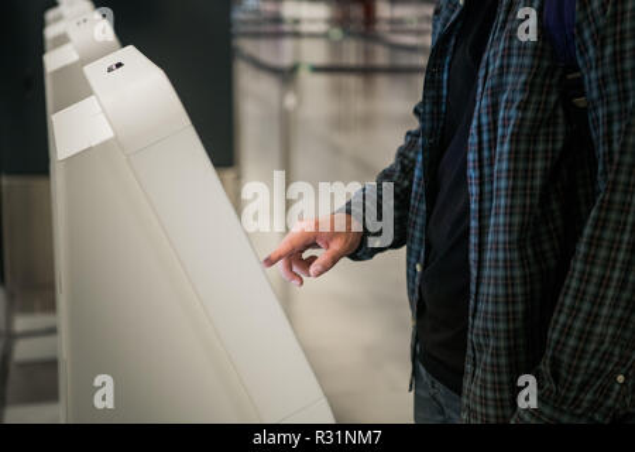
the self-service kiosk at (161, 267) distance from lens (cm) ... 221
